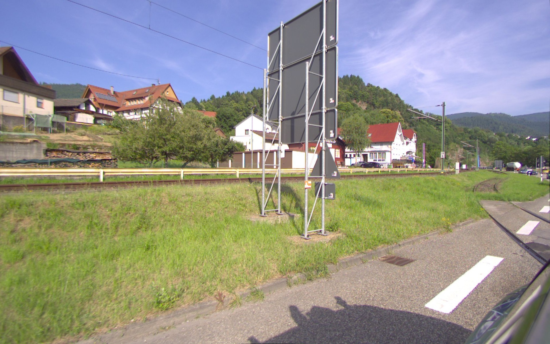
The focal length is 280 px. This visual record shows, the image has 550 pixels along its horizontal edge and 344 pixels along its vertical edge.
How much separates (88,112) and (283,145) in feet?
181

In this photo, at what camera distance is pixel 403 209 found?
8.47 m

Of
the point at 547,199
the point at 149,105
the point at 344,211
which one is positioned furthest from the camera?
the point at 149,105

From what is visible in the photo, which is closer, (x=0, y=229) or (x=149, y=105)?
(x=0, y=229)

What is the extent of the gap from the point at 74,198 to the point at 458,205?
12.1 metres

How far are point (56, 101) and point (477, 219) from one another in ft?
207

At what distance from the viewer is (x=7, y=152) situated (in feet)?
84.9

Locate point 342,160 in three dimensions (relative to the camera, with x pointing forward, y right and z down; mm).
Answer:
(61663, 15509, -1598)

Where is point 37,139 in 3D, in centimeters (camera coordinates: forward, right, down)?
(2830, -2325, -279)

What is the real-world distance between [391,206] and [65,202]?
328 inches

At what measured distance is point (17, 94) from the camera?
3897 centimetres

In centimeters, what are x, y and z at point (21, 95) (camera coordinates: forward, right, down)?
(3932, -3462, -980)

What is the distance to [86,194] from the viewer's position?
550cm

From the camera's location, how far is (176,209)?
5881 mm

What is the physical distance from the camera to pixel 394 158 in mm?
70594

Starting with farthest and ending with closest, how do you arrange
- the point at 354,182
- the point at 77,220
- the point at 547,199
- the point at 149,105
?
1. the point at 149,105
2. the point at 547,199
3. the point at 354,182
4. the point at 77,220

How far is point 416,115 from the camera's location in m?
31.9

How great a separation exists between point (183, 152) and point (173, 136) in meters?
2.28

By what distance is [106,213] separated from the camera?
202 inches

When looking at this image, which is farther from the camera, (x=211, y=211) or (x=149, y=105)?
(x=149, y=105)

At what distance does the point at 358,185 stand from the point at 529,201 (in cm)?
901

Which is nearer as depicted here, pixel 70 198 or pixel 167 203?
pixel 70 198

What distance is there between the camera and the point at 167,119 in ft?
79.2
